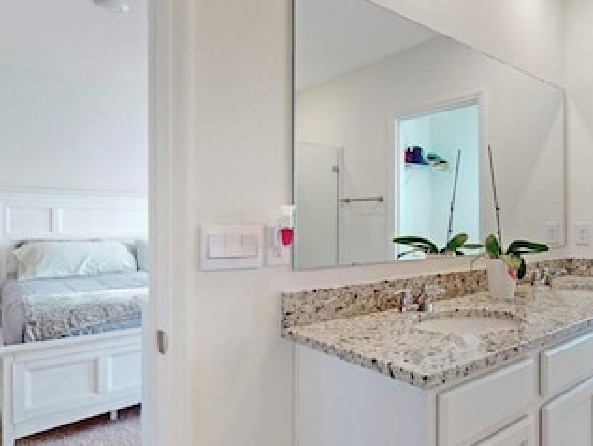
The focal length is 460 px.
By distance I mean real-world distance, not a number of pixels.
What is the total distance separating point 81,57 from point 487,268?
12.5 ft

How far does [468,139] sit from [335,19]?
844 millimetres

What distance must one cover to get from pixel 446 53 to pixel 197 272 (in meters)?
1.36

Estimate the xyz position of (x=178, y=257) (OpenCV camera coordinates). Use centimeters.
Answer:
(-29, 9, 128)

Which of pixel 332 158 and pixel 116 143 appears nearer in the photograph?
pixel 332 158

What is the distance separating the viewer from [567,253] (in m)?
2.40

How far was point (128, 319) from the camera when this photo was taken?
9.66 ft

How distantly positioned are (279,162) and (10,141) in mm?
4014

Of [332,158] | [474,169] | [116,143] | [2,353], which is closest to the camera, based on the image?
[332,158]

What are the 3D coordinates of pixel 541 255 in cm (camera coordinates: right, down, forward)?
(134, 18, 229)

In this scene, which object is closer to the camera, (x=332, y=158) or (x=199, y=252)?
(x=199, y=252)

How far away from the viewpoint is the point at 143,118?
5.23 m

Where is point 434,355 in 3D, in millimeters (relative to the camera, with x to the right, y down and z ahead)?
(345, 323, 1083)

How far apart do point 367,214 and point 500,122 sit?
0.96m

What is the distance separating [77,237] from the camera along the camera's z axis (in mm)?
4792

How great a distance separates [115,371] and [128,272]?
66.1 inches

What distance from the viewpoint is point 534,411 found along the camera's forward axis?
1222 mm

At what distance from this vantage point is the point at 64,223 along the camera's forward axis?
4.76 meters

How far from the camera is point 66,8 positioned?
3.30 metres

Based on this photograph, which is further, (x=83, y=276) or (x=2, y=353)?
(x=83, y=276)

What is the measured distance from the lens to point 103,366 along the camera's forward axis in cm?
287

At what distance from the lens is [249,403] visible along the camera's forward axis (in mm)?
1376

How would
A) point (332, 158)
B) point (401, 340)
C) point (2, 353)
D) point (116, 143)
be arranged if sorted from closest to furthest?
point (401, 340) < point (332, 158) < point (2, 353) < point (116, 143)
